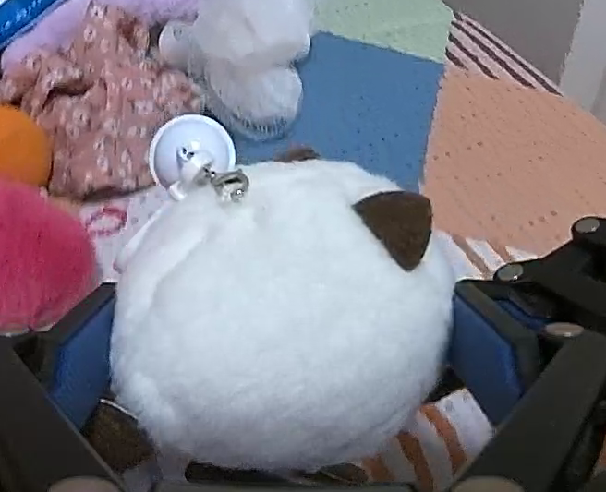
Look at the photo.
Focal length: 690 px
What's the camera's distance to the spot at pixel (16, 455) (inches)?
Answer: 2.7 in
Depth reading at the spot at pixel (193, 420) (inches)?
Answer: 5.1 in
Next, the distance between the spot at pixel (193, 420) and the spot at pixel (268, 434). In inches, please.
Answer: 0.6 in
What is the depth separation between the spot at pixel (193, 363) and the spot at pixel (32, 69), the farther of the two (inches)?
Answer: 5.2 in
